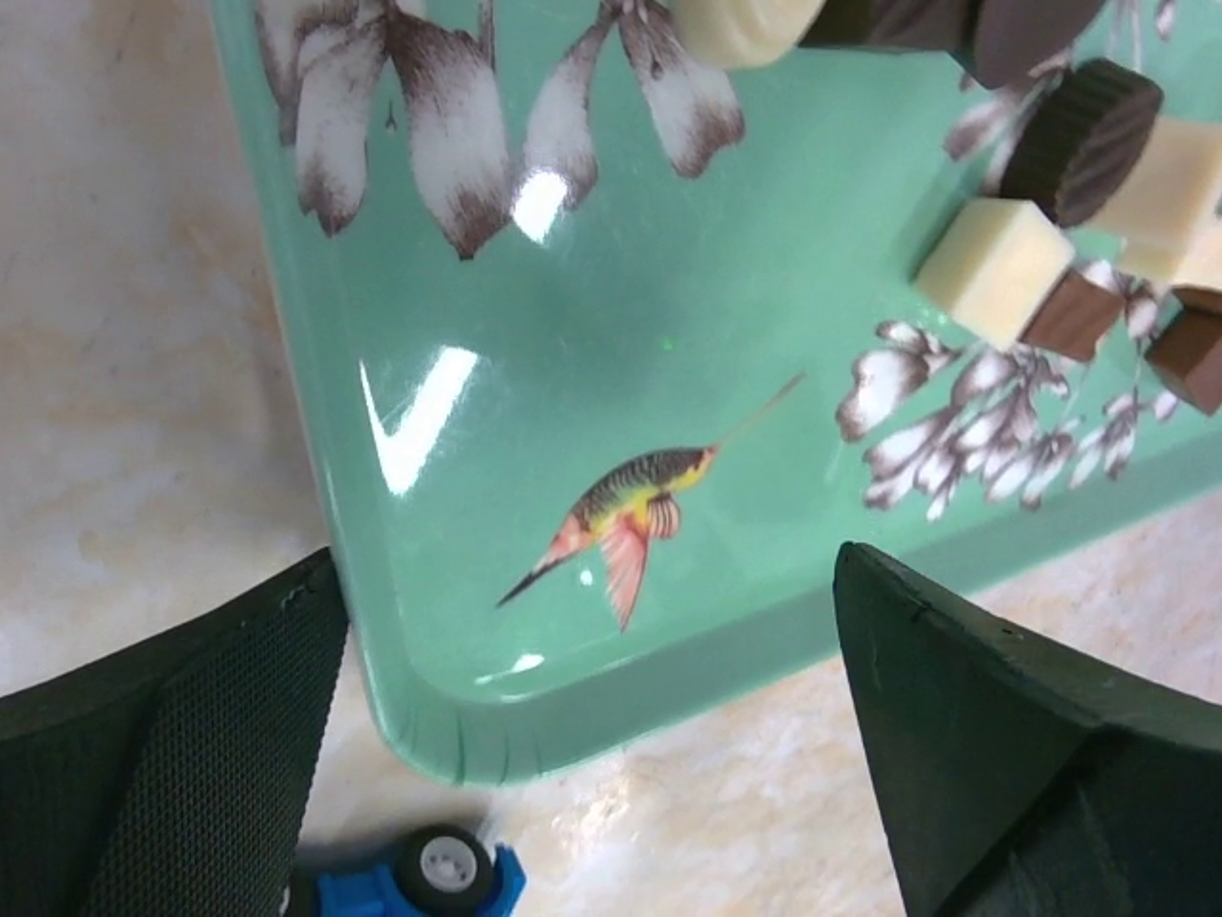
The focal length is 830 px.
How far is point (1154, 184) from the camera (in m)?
0.182
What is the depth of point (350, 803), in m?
0.201
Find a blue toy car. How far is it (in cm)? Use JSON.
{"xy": [421, 879], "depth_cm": 20.4}
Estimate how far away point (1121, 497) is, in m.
0.289
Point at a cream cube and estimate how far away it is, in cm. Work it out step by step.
Pixel: (995, 268)
Opposite edges: (954, 321), (1036, 208)
Size in pixels = √((1036 − 954)² + (321 − 208)²) = 140 px
Real size ≈ 2.7 cm
Depth = focal length × real size ÷ size in pixels = 830 × 2.7 ÷ 140 = 16.0 cm
